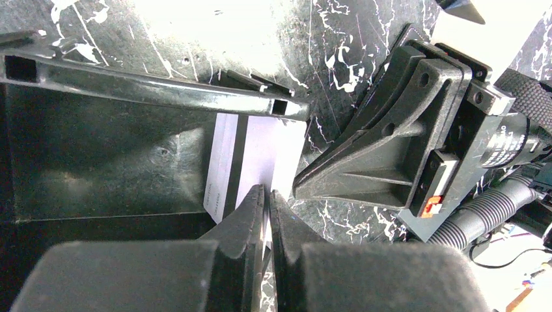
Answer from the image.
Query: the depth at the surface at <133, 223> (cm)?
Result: 19.3 cm
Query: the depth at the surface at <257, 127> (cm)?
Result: 16.2 cm
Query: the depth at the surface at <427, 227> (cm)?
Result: 34.8 cm
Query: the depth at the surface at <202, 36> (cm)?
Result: 17.1 cm
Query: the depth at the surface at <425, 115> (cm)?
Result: 16.0 cm
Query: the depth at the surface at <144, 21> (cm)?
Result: 15.5 cm
